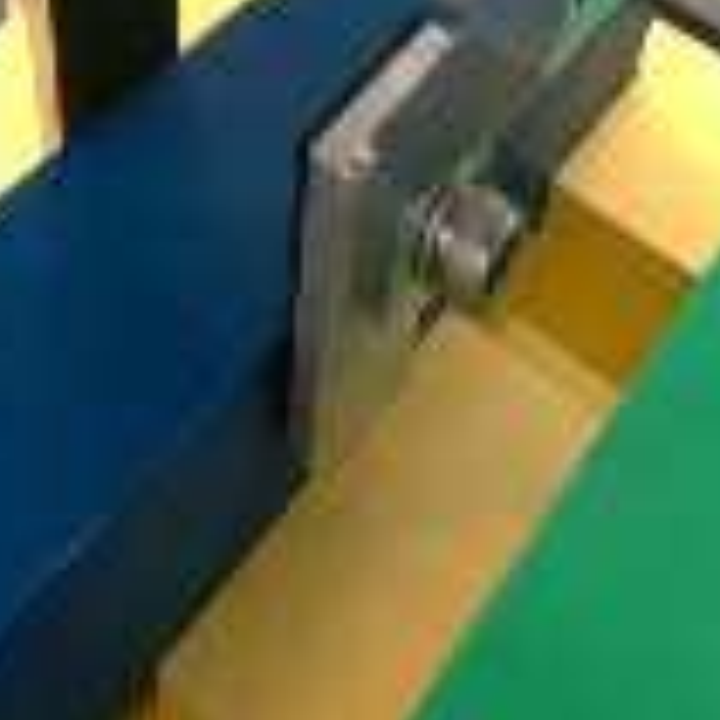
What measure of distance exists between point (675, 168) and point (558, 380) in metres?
0.034

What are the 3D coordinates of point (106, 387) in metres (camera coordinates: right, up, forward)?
(-0.028, -0.002, 0.118)

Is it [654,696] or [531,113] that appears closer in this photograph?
[654,696]

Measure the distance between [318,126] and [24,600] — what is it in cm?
4.7

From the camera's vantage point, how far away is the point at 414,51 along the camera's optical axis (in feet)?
0.391

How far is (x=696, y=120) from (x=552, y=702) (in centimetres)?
12.5

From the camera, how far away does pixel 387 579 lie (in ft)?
0.491

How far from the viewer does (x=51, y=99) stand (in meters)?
0.139

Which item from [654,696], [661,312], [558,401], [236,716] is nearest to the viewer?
[654,696]

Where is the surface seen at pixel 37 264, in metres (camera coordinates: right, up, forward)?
(-0.039, 0.009, 0.127)

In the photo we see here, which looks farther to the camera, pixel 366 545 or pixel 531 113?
pixel 531 113

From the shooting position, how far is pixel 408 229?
0.117 meters

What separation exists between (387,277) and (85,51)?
0.048m

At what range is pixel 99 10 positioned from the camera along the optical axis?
5.40 inches

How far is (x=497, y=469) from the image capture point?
0.534 ft

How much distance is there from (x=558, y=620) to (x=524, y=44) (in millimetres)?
45

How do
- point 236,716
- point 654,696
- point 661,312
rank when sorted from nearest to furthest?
point 654,696 → point 236,716 → point 661,312

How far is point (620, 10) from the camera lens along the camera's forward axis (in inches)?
7.49

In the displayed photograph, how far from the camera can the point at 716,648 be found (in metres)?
0.118

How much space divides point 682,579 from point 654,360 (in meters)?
0.025

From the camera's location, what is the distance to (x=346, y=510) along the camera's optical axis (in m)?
0.155

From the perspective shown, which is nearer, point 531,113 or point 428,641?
point 428,641

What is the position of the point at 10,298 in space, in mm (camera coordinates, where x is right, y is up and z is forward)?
(-41, 6, 123)
